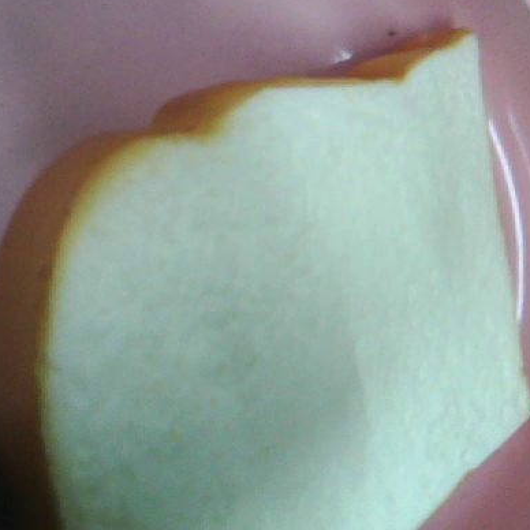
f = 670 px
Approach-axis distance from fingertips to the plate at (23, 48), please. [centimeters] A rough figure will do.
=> 5 cm along the approach axis.
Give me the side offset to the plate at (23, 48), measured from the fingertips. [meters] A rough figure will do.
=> It comes to 0.06 m to the left.
